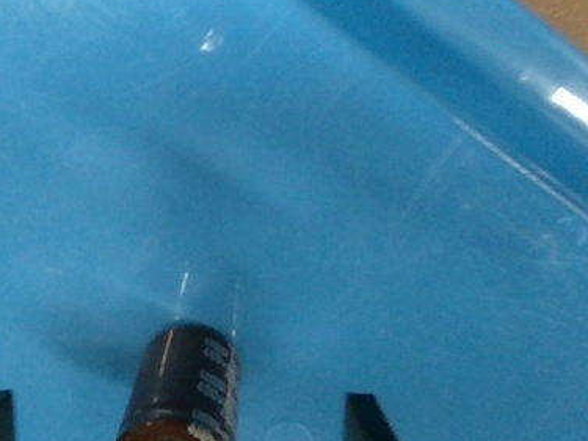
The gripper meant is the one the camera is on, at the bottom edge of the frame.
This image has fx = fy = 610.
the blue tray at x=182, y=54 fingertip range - 0.101 m.
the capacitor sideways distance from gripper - Right by 0.002 m.
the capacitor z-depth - 0.143 m.
